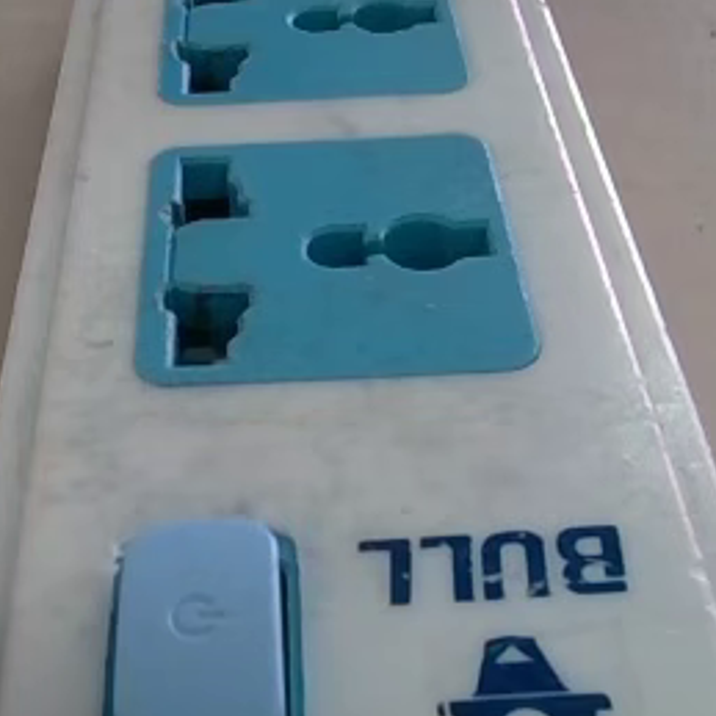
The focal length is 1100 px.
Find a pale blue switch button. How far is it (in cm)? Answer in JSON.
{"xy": [203, 711], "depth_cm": 6.6}
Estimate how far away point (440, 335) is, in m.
0.087
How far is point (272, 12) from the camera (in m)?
0.122
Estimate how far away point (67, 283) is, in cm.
9.5
